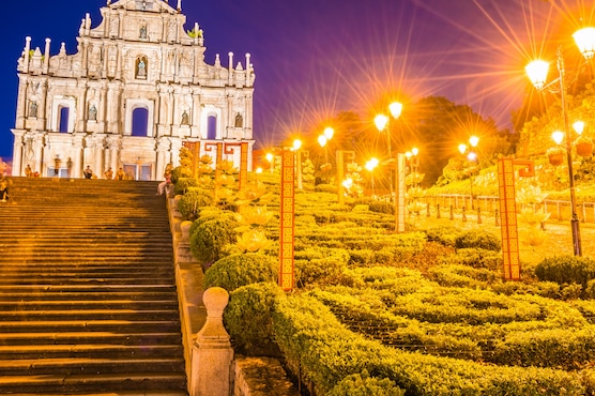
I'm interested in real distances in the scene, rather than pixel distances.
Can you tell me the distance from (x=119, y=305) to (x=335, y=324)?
16.0 ft

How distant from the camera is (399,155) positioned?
497 inches

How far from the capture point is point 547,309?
6154 mm

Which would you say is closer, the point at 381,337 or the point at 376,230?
the point at 381,337

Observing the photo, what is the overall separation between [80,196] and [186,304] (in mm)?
12659

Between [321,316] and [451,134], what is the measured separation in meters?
39.2

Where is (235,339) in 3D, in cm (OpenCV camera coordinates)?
(-72, 167, 587)

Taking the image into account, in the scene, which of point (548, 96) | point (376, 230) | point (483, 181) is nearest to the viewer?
point (376, 230)

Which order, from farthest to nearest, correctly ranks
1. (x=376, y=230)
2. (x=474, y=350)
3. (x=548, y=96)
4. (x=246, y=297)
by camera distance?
(x=548, y=96) → (x=376, y=230) → (x=246, y=297) → (x=474, y=350)

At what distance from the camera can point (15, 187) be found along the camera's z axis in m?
18.9

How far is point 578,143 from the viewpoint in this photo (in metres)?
10.6

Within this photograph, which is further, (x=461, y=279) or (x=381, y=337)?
(x=461, y=279)

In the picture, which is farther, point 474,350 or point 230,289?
point 230,289

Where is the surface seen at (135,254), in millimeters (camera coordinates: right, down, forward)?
(-3718, 1288, 11437)

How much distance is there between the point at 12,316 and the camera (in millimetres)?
7970

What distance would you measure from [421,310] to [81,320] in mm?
5338

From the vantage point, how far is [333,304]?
20.8 ft

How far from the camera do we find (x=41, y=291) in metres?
8.93

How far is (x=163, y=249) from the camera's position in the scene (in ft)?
39.1

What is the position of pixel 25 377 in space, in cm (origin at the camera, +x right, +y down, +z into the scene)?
(-354, 233, 654)

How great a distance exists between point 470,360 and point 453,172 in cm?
2900

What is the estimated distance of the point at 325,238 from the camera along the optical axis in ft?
37.1

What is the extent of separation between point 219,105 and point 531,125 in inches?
1007
